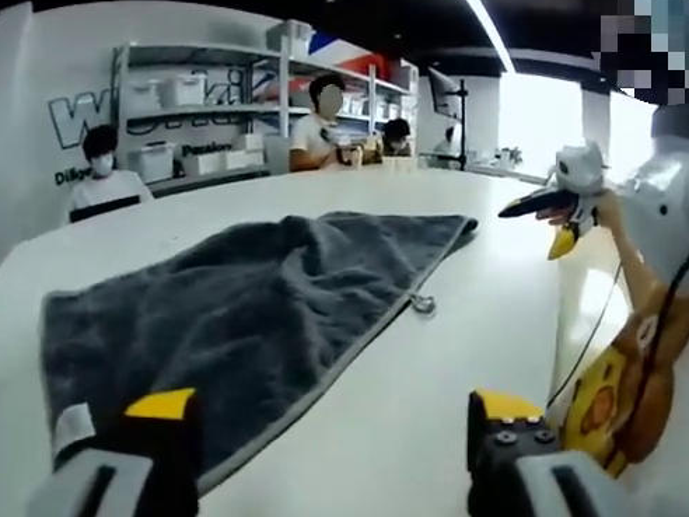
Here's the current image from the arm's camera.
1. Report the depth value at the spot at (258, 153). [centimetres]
247.1
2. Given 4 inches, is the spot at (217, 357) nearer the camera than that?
No
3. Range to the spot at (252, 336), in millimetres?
229
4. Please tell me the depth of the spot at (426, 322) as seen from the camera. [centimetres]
27.2
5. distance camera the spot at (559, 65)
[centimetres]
336.1
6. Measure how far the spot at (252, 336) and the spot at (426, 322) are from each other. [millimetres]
161
